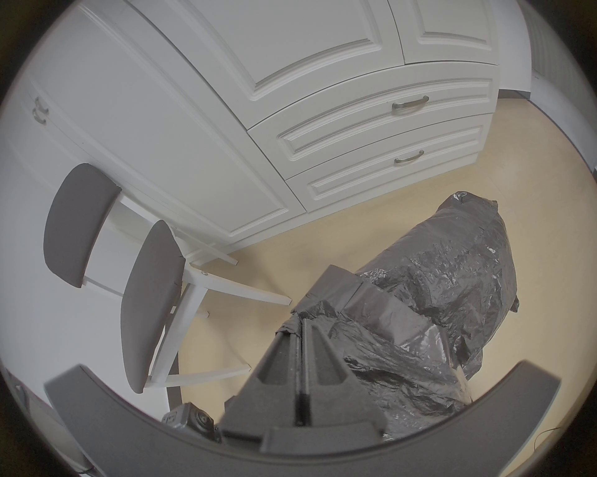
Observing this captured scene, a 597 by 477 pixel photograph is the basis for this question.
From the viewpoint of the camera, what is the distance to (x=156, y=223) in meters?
0.417

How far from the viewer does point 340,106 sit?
29.4 centimetres

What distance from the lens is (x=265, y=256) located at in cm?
72.6

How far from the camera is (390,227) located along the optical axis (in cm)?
52.9

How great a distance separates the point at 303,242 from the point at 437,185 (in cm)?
59.9

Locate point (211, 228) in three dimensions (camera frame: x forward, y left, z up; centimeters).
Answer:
(61.6, 35.7, 4.4)

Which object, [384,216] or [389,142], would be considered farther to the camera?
[384,216]

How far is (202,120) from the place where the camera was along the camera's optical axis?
276 mm

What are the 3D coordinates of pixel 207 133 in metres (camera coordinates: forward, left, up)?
(0.305, 0.213, 0.247)

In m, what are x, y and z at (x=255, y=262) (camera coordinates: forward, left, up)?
(0.737, 0.199, -0.110)

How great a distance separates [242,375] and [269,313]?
0.304m

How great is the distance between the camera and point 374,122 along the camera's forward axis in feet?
1.083

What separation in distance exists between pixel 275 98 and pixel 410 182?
1.852ft

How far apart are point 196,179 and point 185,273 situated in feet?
0.973

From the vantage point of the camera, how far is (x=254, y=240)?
2.492 feet

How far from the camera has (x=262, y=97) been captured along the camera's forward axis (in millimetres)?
262

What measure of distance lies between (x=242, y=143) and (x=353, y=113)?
275mm

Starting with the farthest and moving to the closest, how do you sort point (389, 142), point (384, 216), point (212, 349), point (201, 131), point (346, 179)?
1. point (212, 349)
2. point (384, 216)
3. point (346, 179)
4. point (389, 142)
5. point (201, 131)

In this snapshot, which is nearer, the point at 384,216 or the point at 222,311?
the point at 384,216

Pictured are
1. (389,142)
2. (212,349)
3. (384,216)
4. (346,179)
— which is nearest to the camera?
(389,142)

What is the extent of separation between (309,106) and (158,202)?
1.806ft

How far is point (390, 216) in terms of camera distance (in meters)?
0.544
